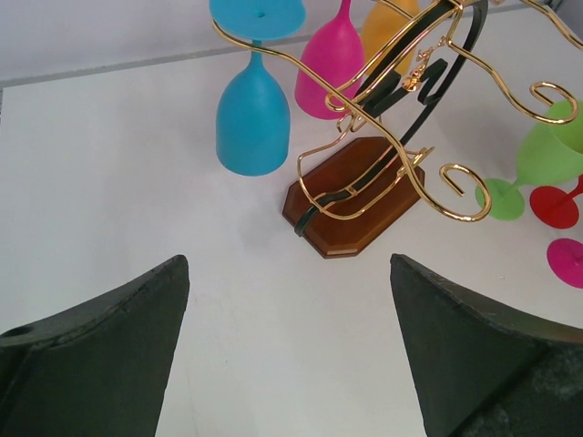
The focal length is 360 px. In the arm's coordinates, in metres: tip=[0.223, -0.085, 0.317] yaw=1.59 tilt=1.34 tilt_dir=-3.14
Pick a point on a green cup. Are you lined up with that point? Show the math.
Green cup: at (549, 158)
Where the gripper would land, going straight down: (279, 351)
Offset right in the picture ≈ 0.308 m
Offset up in the picture ≈ 0.191 m
Picture right, in the arm's axes = (cos(yaw), sin(yaw)) = (cos(1.59), sin(1.59)) = (-0.019, 1.000)
Picture up, in the arm's axes = (-sin(yaw), cos(yaw)) = (-1.000, -0.019)
Move = offset right × picture right + offset up × picture up = 0.308 × (-0.019, 1.000) + 0.191 × (-1.000, -0.019) = (-0.197, 0.304) m
Target = tip + move = (0.223, -0.085) + (-0.197, 0.304) = (0.026, 0.219) m
Length of the move = √((-0.197)² + 0.304²) = 0.362 m
Lined up (within 0.02 m)? 0.362 ≥ 0.02, so no
